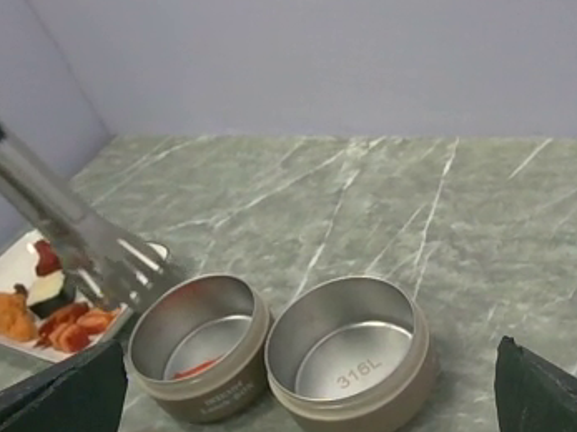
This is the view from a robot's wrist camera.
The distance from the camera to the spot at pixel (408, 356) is 40.7 cm.
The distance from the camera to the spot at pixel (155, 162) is 87.1 cm.
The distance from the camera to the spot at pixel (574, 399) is 9.9 cm.
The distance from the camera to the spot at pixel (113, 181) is 87.3 cm.
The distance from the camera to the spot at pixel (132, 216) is 78.5 cm.
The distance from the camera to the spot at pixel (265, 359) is 44.5 cm.
